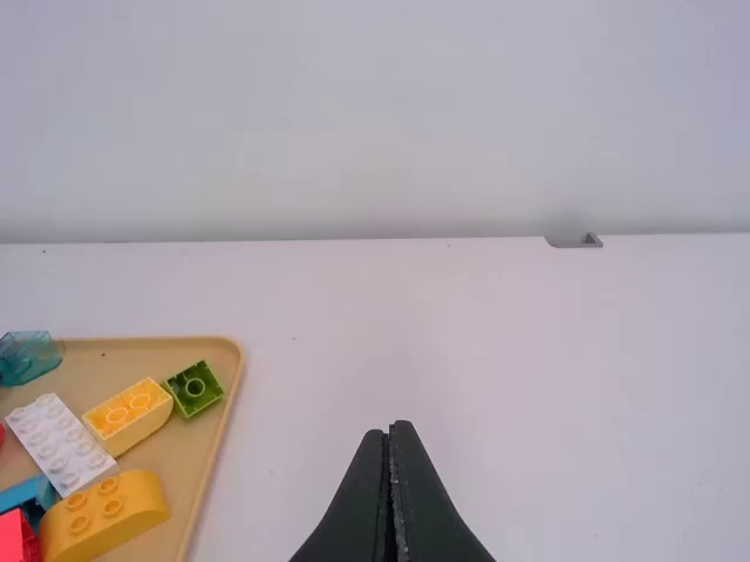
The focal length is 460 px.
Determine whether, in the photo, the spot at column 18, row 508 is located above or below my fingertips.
Below
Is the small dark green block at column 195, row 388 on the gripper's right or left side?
Left
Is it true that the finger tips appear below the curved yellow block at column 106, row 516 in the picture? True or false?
False
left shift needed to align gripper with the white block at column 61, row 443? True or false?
True
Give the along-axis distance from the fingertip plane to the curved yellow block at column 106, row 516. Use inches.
3.8in
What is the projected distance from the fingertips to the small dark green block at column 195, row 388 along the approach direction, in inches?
7.9in
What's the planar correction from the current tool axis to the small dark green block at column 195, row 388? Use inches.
Left: 5.6in and down: 5.7in
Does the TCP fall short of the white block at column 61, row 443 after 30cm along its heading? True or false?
False
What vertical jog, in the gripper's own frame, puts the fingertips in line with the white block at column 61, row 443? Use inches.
Down: 5.9in
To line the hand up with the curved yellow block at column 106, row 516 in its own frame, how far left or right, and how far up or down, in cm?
Left: 15.2cm and down: 14.9cm
